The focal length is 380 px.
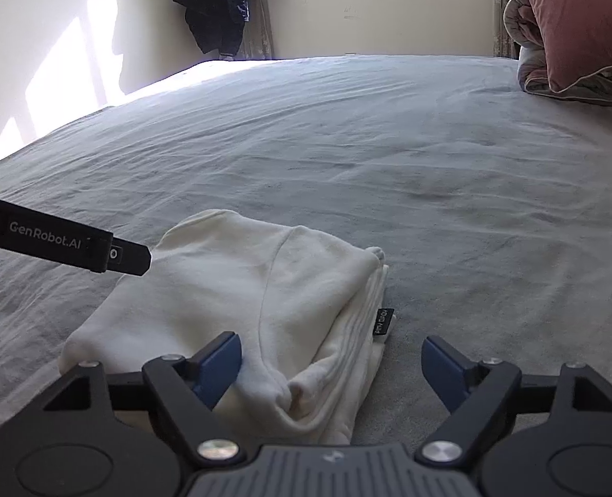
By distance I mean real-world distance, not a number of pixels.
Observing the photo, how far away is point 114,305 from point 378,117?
1.769 ft

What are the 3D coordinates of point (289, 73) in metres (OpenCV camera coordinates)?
(-0.059, -0.573, 1.166)

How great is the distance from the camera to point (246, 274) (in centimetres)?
22.1

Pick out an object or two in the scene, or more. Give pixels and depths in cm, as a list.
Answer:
- folded white garment (250, 308): 17.9 cm
- grey bed sheet (456, 153): 44.6 cm

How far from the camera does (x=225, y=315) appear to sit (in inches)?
6.90

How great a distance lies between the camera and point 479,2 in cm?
180.6

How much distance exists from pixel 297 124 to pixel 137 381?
1.962 feet

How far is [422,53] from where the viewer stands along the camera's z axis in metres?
2.160

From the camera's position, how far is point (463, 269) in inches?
10.45

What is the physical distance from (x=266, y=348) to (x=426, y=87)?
0.807 meters

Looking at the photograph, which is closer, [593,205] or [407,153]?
[593,205]

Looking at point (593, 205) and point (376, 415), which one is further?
point (593, 205)

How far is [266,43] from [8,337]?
2752 mm

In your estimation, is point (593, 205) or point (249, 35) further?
point (249, 35)

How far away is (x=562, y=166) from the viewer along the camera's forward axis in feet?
1.242

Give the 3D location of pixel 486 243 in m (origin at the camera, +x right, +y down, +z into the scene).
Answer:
(0.147, -0.004, 0.289)

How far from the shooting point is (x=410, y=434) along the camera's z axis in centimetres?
16.5

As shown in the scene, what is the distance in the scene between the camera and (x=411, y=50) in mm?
2181
